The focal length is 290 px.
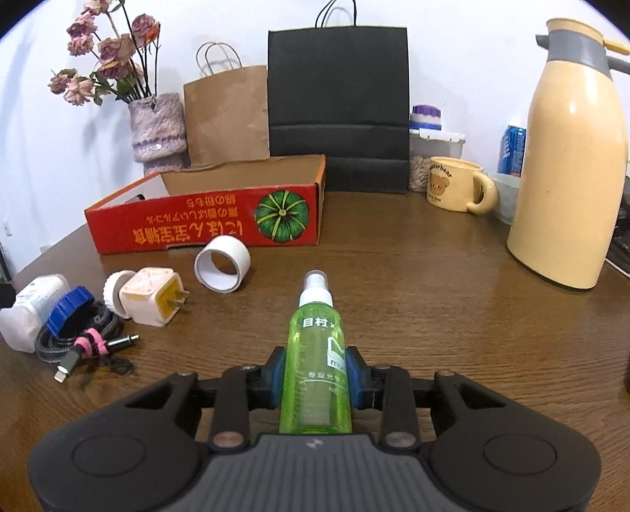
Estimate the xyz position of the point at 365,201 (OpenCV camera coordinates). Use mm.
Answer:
(81, -140, 474)

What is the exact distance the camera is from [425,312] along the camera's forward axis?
0.22 m

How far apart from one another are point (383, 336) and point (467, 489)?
16.7 cm

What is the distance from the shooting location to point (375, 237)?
1.135ft

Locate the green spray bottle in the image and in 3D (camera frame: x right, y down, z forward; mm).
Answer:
[316,361], at (0, 33, 122)

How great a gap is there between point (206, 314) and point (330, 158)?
1.269 ft

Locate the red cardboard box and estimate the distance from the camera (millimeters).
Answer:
(205, 225), 314 millimeters

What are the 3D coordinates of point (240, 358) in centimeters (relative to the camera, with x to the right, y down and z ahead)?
(-5.1, 5.0, 18.8)

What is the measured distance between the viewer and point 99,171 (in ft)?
2.21

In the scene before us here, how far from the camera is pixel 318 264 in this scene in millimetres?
292

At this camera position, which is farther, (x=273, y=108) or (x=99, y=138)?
(x=99, y=138)

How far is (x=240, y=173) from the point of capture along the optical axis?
49.7 cm

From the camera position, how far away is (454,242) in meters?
0.33

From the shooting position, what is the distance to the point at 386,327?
0.694 ft

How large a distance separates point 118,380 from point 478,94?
76.0cm

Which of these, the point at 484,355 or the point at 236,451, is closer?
the point at 236,451

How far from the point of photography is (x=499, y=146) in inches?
20.68

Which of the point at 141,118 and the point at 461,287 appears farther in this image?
the point at 141,118

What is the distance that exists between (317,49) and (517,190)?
408 mm
